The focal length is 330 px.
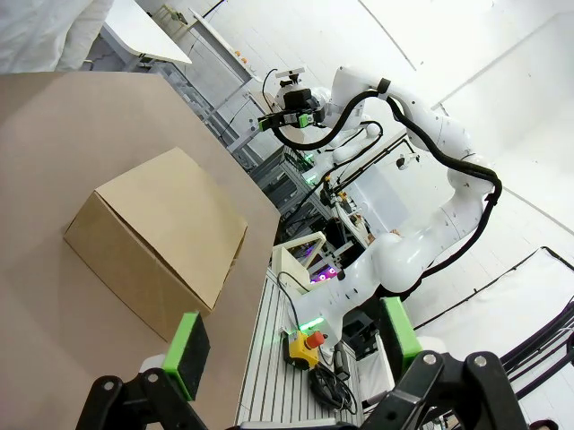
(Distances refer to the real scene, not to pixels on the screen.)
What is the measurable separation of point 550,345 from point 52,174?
114.84 inches

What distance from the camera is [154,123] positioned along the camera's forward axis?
0.67 m

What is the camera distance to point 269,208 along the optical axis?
97.3cm

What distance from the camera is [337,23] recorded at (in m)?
3.53

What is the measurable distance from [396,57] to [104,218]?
4.23 m

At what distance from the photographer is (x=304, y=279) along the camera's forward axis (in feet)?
4.40

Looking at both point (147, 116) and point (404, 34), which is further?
point (404, 34)

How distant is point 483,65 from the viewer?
347.8 cm

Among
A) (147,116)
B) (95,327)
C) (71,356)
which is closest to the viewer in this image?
(71,356)

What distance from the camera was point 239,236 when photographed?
1.631ft

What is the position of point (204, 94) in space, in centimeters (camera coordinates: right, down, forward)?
(-106.5, -158.1, 380.0)

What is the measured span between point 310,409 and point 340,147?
2.03m

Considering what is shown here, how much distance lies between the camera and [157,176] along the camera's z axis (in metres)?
0.40

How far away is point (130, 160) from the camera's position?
0.51m

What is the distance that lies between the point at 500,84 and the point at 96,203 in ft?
16.01

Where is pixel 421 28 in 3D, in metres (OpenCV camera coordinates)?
(1.697, -2.455, 3.416)

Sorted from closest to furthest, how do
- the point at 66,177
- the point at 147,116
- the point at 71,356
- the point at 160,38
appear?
the point at 71,356, the point at 66,177, the point at 147,116, the point at 160,38

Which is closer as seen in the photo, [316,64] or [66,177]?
[66,177]

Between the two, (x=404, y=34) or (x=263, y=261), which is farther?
(x=404, y=34)

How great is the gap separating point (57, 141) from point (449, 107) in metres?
4.46

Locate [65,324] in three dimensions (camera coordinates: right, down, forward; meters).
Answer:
(-0.219, 0.103, 0.253)

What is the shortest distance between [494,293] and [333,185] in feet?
6.07

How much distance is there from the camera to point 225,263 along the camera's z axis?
0.41 meters
